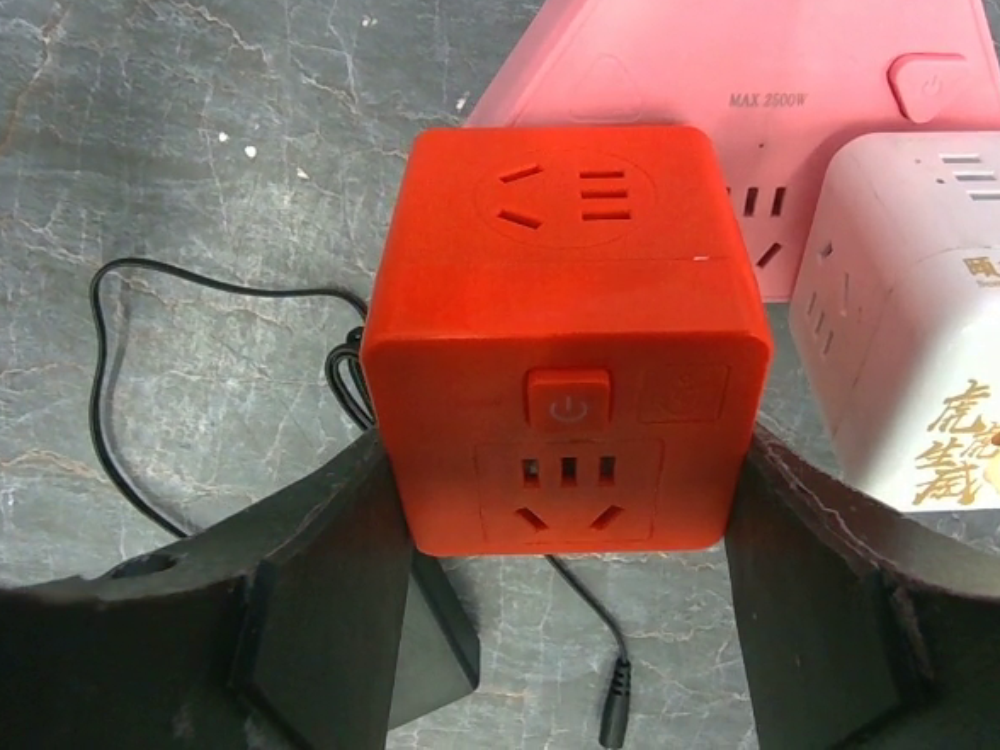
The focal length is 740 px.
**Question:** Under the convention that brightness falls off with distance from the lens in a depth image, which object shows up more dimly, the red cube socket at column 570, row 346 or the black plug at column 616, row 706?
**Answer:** the black plug

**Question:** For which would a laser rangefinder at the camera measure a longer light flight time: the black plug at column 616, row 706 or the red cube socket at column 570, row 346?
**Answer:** the black plug

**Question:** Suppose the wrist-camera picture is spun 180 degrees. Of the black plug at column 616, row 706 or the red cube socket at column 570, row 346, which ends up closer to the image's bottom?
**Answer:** the red cube socket

